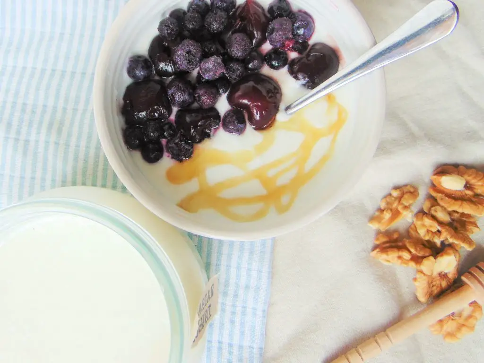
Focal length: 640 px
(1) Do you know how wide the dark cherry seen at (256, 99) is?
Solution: Just about 2.4 centimetres.
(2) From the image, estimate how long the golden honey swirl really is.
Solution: I'd say 8.8 centimetres.
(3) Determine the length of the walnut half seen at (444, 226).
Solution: around 3.5 centimetres
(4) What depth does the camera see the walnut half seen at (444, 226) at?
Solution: Close to 34.6 centimetres.
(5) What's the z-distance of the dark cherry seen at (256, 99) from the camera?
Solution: I'd say 28.4 centimetres.
